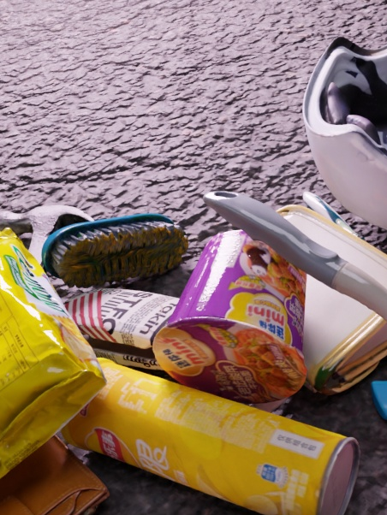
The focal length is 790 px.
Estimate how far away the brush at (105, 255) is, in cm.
74.4
